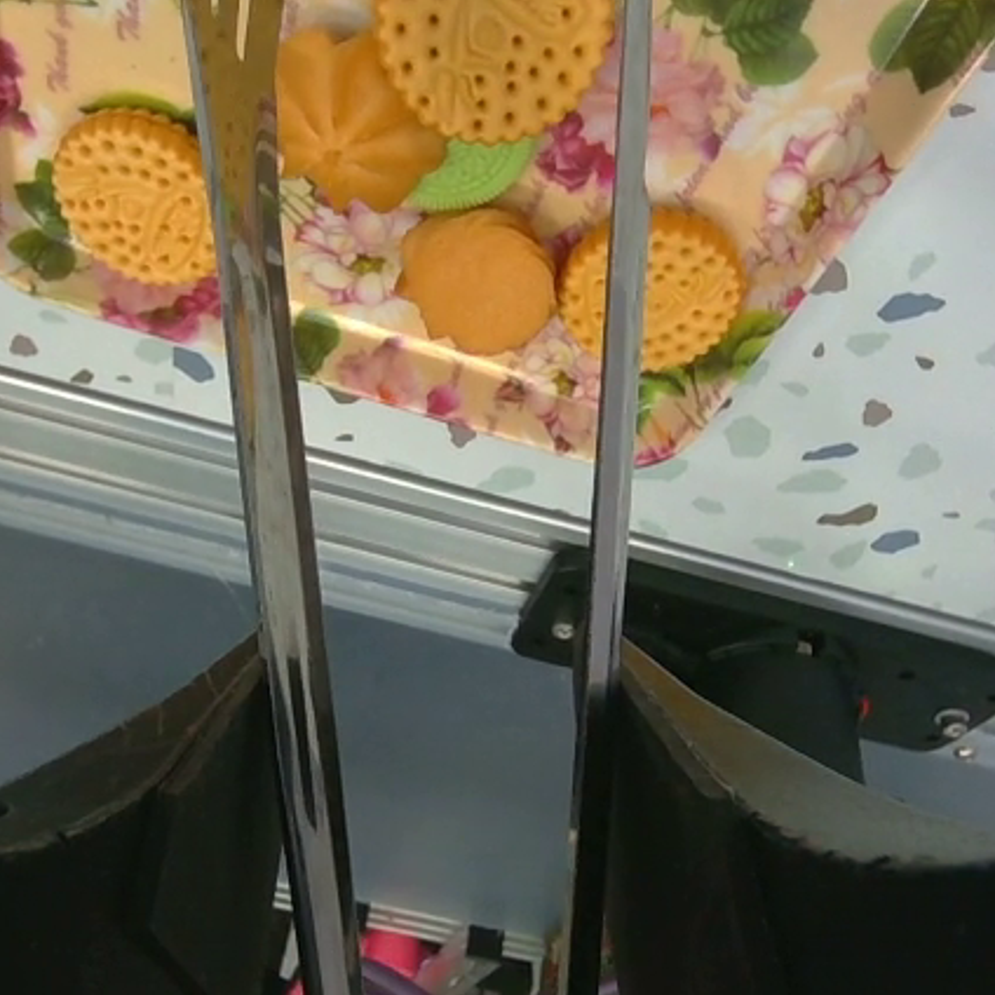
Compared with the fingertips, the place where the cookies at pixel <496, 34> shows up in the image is higher.
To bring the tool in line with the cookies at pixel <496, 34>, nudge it right.
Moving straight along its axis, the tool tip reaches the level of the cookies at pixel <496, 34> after 11.1 centimetres.
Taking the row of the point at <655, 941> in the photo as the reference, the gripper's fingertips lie above it.
